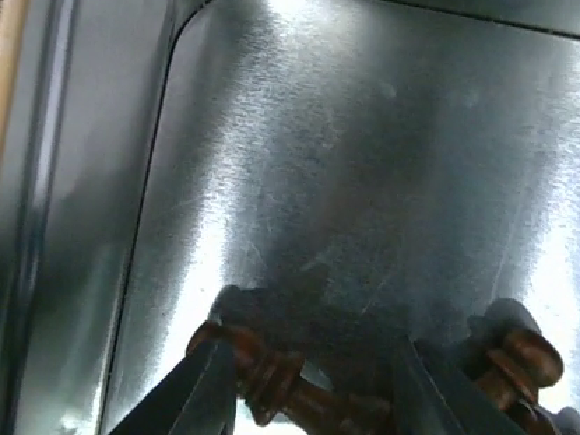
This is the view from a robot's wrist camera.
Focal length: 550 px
Input: Horizontally speaking, is the dark brown pawn at pixel column 526, row 364 right of the tool tip? Return JSON.
Output: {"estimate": true}
Input: Tell me how much farther the gripper must advance to line up with the dark brown pawn at pixel column 526, row 364. Use inches. Return JSON.
Output: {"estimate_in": 0.2}
